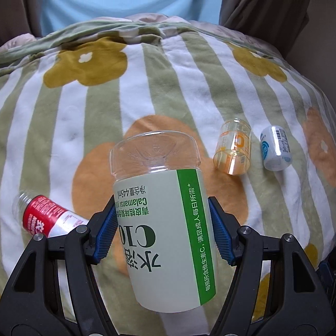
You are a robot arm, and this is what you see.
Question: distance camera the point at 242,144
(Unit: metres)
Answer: That's 0.221 metres.

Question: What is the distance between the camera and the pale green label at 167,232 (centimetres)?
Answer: Maybe 7.5 centimetres.

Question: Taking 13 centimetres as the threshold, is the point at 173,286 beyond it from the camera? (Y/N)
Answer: N.

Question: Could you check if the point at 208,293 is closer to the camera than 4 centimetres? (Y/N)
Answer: N.

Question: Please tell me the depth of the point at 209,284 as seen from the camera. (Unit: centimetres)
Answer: Somewhere near 7.1 centimetres.

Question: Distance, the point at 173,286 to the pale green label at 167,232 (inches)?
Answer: I get 1.2 inches.

